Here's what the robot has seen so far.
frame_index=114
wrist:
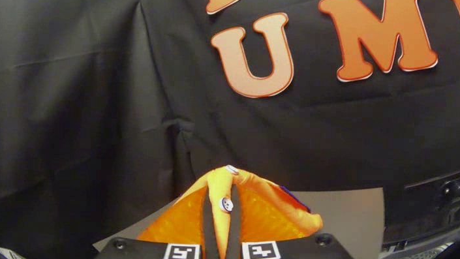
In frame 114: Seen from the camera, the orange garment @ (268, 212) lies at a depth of 10.6 centimetres.
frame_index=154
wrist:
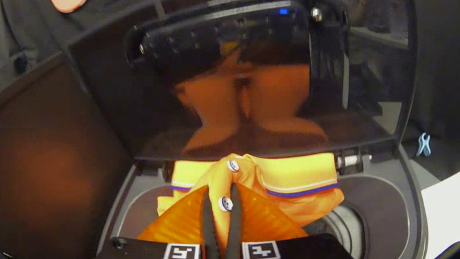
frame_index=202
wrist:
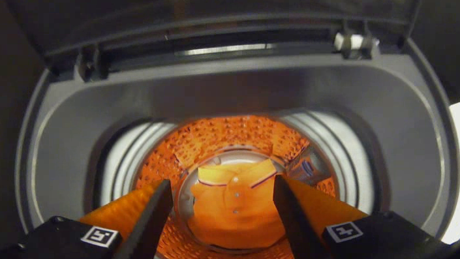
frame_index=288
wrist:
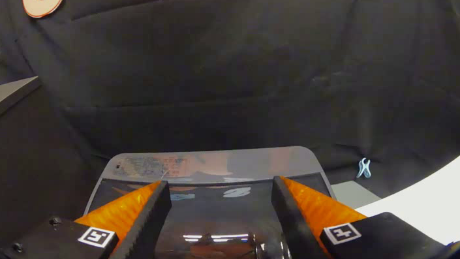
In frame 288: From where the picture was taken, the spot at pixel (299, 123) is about 82.8 centimetres away.
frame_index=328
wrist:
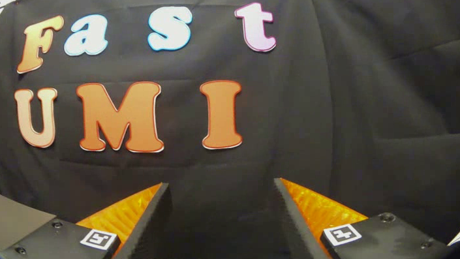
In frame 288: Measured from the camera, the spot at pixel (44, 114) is 75.6 centimetres away.
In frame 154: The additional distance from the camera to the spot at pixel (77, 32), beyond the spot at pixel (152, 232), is 50.3 centimetres.
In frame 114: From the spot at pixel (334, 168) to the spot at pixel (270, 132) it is 32.1 centimetres.
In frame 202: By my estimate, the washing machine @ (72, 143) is 15.2 centimetres from the camera.
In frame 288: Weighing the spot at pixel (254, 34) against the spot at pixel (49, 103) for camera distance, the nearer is the spot at pixel (254, 34).
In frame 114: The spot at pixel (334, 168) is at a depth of 78.1 centimetres.
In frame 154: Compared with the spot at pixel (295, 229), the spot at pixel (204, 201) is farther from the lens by 2.7 centimetres.
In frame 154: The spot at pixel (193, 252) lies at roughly 6.9 centimetres from the camera.
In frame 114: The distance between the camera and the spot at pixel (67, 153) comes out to 58.0 centimetres.
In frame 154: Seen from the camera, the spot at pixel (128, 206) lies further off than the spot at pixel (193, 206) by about 11.4 centimetres.
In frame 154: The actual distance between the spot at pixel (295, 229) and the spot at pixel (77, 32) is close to 92.5 centimetres.
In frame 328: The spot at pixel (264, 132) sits 90.4 centimetres from the camera.
